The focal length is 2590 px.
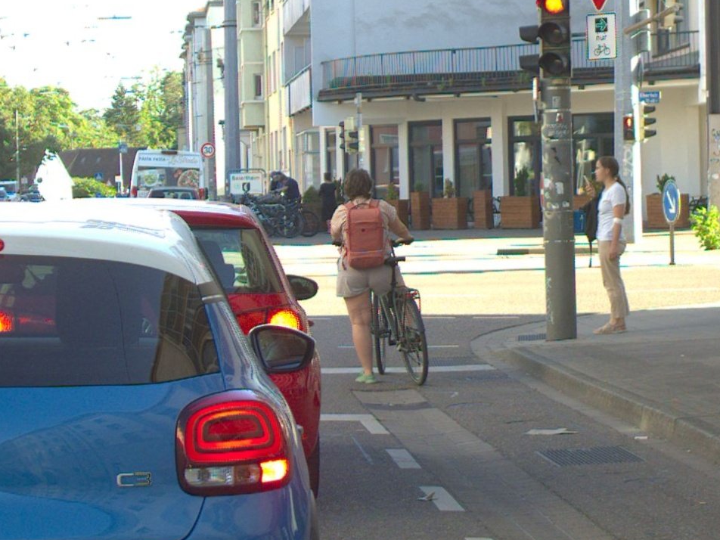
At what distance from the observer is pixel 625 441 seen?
1550cm

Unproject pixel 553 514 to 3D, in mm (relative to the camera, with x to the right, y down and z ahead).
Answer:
(928, 1165, 12461)

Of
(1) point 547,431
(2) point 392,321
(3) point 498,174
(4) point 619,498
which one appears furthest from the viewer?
(3) point 498,174

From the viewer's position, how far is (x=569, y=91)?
69.4 metres

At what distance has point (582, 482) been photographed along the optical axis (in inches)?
535

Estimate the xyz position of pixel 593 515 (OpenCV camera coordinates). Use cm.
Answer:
(111, 116, 1233)

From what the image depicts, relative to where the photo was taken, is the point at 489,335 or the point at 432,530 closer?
the point at 432,530

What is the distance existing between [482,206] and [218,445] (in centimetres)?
6180

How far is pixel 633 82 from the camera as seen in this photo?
64.8m

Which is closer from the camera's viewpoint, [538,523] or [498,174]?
[538,523]

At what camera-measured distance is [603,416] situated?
17130mm

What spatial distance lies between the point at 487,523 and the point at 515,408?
6.00 meters

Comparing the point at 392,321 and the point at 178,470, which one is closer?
the point at 178,470

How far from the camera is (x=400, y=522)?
12.0m

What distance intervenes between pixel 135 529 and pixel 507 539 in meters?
5.93

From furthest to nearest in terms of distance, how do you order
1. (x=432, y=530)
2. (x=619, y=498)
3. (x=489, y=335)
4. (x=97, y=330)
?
(x=489, y=335), (x=619, y=498), (x=432, y=530), (x=97, y=330)

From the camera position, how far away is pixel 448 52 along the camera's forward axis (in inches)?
2911

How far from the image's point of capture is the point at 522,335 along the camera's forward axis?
1006 inches

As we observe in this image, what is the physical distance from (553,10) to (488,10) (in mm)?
1879

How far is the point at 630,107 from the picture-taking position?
68.3 metres

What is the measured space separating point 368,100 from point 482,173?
4.23 metres

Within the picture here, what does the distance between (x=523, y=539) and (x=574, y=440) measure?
4176 millimetres

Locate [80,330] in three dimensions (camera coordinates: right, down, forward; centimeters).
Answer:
(-61, 13, 568)
